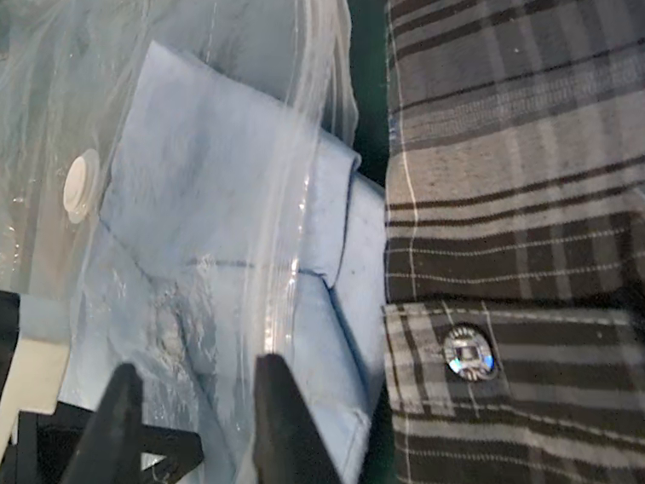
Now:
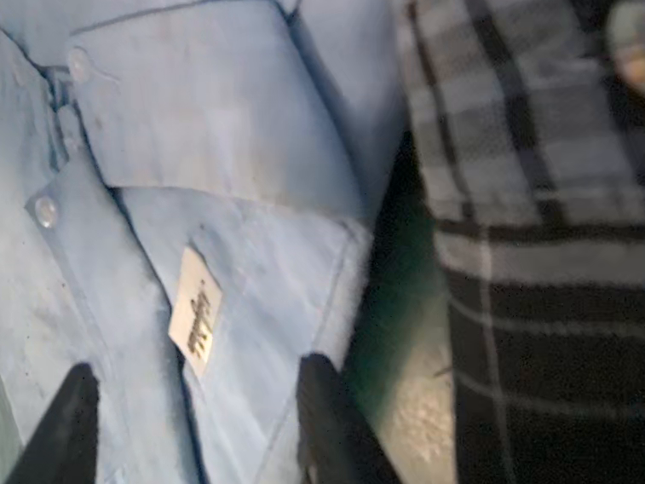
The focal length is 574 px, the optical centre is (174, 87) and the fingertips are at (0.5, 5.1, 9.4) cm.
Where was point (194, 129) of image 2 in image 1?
[269, 344]
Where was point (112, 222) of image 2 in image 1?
[195, 396]
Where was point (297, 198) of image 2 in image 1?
[331, 395]
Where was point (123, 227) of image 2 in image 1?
[204, 401]
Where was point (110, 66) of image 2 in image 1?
[210, 290]
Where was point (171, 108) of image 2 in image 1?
[254, 328]
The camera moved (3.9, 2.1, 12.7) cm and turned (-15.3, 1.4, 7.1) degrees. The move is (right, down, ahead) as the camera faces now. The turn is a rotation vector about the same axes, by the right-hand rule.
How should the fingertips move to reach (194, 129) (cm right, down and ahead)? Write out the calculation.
Match in image 1: (269, 344)
Lens distortion: small
With the camera's turn undone = (269, 344) rotated by (15.3, -1.4, -7.1) degrees = (268, 164)
Parallax in x = 268 - 194 = 74 px
Pixels from centre = 268 - 174 = 94 px
Depth = (focal length * move right - pixels from centre * move ahead) / parallax = (574 * 3.9 - 94 * 12.7) / 74 = (2238.6 - 1193.8) / 74 = 1044.8 / 74 = 14.1 cm
Right of the camera = (x - centre x) * depth / focal length = (194 - 174) * 14.1 / 574 = 0.5 cm
Down from the camera = (y - centre y) * depth / focal length = (129 - 87) * 14.1 / 574 = 1.0 cm
Offset = (right, down, depth) - fingertips = (0.5, 1.0, 14.1) - (0.5, 5.1, 9.4) = (0.0, -4.1, 4.7) cm
Is that point where the fingertips would close? no
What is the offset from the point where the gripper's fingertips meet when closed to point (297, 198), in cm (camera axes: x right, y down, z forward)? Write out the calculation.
Match in image 1: (331, 395)
Lens distortion: small, but non-square pixels can throw off triangulation
Depth: about 12.2 cm
Right of the camera: about 2.6 cm
Down from the camera: about 2.2 cm
Offset = (right, down, depth) - fingertips = (2.6, 2.2, 12.2) - (0.5, 5.1, 9.4) = (2.1, -2.9, 2.8) cm
Is that point where the fingertips would close? no
